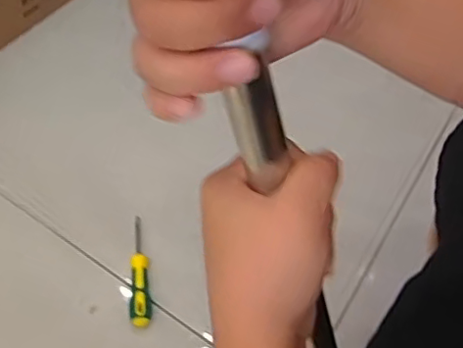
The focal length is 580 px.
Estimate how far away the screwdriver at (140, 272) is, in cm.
77.3
